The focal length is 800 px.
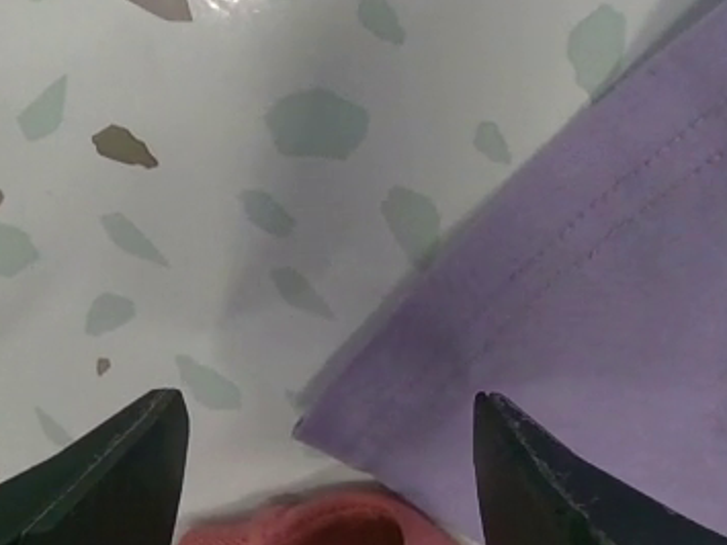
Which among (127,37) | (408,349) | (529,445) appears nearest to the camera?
(529,445)

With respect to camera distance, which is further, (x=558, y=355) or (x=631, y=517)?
(x=558, y=355)

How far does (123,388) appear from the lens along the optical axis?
0.177 meters

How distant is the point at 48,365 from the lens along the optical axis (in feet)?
0.581

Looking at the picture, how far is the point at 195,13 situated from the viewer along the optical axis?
135 millimetres

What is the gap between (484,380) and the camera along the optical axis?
0.161 meters

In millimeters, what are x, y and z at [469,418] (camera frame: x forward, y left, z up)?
(166, -22, -30)

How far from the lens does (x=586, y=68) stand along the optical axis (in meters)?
0.129

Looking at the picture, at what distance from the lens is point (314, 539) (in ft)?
0.583

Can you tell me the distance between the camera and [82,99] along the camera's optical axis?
145mm

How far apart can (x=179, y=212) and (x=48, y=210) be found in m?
0.027

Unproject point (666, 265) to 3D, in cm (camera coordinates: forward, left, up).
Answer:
(14.3, -5.5, 0.1)

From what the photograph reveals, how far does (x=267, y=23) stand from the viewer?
13.4cm

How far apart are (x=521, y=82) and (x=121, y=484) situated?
87mm

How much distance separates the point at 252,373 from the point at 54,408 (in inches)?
1.99

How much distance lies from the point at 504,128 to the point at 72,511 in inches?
3.53

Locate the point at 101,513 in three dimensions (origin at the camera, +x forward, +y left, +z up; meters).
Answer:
(0.098, 0.032, -0.029)

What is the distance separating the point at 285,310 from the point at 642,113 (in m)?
0.076

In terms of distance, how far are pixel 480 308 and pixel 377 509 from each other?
5.3cm

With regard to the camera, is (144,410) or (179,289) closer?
(144,410)

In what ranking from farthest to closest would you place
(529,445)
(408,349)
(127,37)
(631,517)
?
(408,349), (127,37), (529,445), (631,517)

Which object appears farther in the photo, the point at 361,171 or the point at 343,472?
the point at 343,472

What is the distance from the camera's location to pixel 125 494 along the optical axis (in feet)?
0.352
